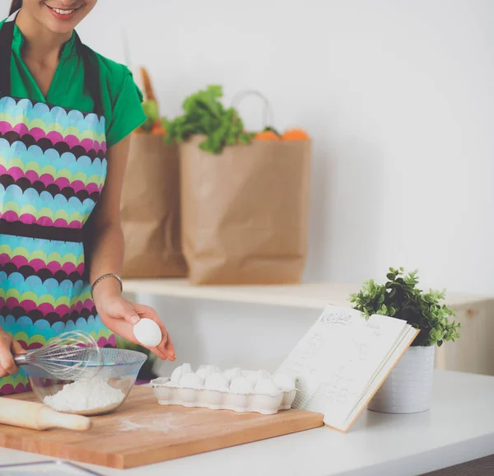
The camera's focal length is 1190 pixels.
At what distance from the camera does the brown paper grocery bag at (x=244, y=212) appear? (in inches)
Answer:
The brown paper grocery bag at (x=244, y=212) sits about 128.8in away.
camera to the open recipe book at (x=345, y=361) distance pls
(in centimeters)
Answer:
The camera is 209.7cm from the open recipe book at (x=345, y=361).
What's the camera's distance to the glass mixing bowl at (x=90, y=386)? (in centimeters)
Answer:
Approximately 197.7cm.
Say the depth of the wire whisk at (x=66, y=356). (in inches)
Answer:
77.6in or so.
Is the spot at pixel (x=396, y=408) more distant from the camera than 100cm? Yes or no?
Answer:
yes
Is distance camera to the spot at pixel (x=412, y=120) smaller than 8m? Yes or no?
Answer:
yes
